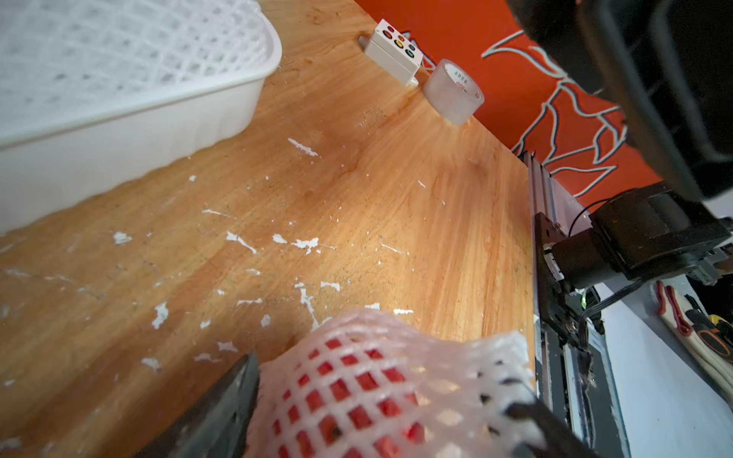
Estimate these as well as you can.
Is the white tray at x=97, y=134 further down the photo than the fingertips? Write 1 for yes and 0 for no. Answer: 0
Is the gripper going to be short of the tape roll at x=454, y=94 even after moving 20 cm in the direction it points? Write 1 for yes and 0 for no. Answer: 1
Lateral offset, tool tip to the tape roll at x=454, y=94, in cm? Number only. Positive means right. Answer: 13.1
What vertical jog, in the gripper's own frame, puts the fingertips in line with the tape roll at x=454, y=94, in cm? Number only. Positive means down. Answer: -7.2
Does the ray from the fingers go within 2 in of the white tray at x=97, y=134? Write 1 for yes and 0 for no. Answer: 0
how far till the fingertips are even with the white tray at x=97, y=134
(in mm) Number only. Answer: 47
